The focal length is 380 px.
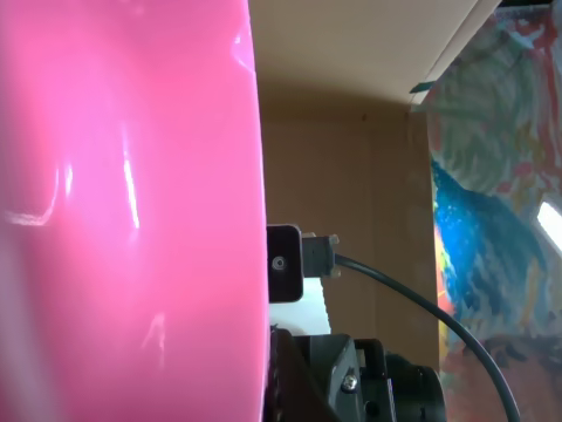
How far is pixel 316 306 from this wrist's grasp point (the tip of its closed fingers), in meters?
0.115

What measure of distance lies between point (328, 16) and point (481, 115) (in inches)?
89.71

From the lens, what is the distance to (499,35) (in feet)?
8.429

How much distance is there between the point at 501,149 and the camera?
8.049ft

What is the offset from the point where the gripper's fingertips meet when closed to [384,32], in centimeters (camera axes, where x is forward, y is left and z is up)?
(56.0, -18.2, 34.0)

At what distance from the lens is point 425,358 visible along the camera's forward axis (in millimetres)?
854

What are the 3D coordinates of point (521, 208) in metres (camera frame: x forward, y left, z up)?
(2.369, -1.476, 0.018)

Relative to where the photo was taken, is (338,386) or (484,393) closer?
(338,386)

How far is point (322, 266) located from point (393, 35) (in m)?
0.592

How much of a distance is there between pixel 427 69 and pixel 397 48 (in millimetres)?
110

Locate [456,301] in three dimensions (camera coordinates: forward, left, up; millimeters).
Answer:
(2386, -1085, -564)

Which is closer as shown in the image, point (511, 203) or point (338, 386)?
point (338, 386)

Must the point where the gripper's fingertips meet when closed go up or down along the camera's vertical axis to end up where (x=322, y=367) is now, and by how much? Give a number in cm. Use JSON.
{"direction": "down", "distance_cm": 2.5}

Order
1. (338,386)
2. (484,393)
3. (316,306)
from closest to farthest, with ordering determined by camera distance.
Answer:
(338,386), (316,306), (484,393)

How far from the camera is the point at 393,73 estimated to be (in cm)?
77.5

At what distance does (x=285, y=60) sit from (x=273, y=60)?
0.022 m

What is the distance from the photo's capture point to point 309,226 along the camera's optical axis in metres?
0.894

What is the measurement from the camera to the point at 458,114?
2.533m

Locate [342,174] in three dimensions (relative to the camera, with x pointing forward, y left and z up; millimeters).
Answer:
(915, -146, 88)

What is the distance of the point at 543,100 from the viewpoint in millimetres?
2443

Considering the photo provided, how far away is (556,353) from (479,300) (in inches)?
18.22

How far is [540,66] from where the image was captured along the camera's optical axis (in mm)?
2480

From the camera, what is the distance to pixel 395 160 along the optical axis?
0.922 meters

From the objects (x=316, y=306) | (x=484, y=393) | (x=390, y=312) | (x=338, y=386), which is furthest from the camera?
(x=484, y=393)

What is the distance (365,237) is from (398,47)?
1.356 feet

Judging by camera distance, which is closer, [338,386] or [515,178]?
[338,386]
